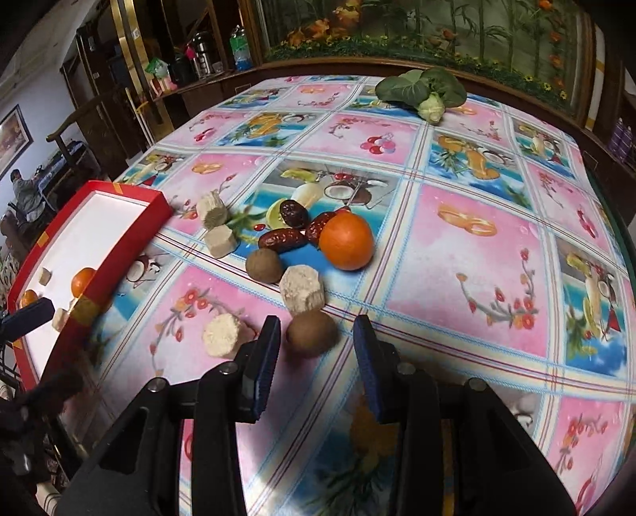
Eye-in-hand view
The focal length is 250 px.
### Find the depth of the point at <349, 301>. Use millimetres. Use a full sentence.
The range from the camera to the point at <349, 301> is 142 millimeters.

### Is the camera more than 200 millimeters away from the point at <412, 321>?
no

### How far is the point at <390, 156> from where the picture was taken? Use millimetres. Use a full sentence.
In camera coordinates, the point at <390, 156> has a depth of 229 millimeters.

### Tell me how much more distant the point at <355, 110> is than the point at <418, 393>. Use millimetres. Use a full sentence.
The difference in camera distance, the point at <355, 110> minus the point at <418, 393>, is 261 millimeters.

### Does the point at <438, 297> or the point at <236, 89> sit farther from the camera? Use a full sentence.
Between the point at <438, 297> and the point at <236, 89>, the more distant from the lens is the point at <236, 89>.

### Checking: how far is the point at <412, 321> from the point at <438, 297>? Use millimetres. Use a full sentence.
Measured point to point, the point at <412, 321> and the point at <438, 297> are 24 millimeters apart.

